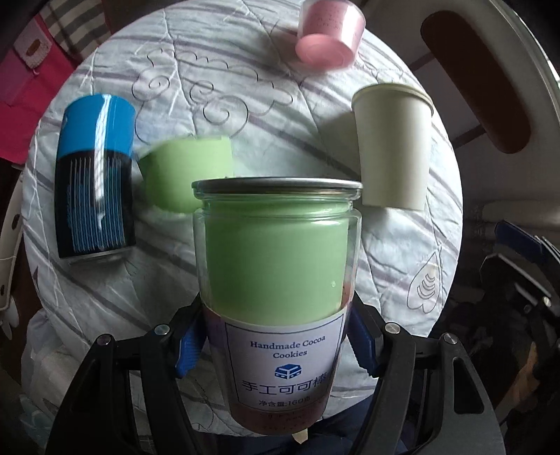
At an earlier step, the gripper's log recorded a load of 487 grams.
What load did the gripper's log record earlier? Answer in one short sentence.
The log recorded a load of 487 grams.
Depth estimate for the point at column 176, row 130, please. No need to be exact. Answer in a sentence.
The point at column 176, row 130 appears at a camera distance of 139 mm.
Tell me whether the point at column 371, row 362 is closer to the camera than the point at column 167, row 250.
yes
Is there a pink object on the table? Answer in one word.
Yes
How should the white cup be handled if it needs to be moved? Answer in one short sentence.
Grip it gently around its sides so that it isn't crushed or tipped over.
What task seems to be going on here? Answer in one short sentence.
A gripper is picking up or moving a clear jar at a small table.
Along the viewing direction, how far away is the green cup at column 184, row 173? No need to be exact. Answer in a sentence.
The scene depth at the green cup at column 184, row 173 is 99 mm.
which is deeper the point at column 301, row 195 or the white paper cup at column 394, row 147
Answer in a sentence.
Given the point at column 301, row 195 and the white paper cup at column 394, row 147, the farther one from the lens is the white paper cup at column 394, row 147.
